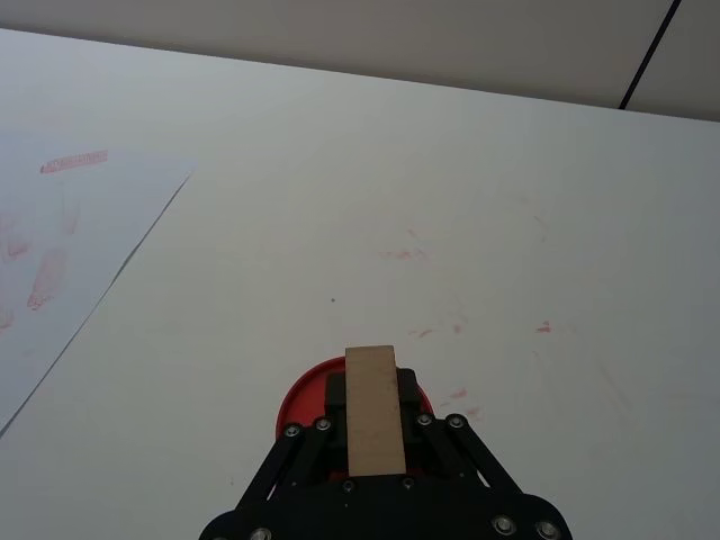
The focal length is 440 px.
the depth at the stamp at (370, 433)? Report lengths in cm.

13.8

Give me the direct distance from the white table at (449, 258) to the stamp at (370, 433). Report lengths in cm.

13.8

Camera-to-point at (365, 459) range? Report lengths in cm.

13.0

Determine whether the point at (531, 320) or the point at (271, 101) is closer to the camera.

point at (531, 320)

